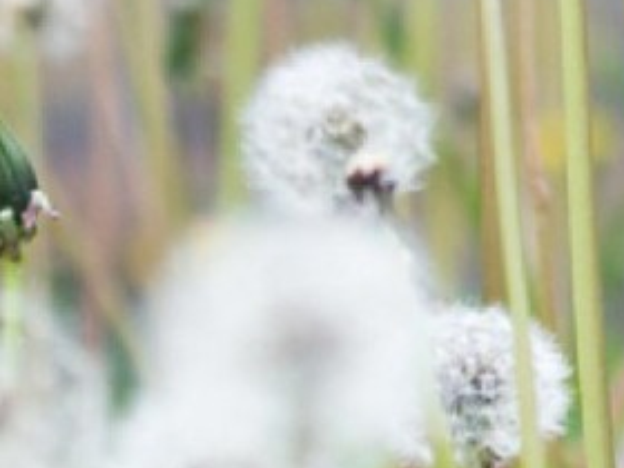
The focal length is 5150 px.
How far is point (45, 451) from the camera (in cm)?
93.5
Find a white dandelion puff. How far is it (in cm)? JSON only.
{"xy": [297, 330], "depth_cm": 80.7}
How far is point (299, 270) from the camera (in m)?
0.814
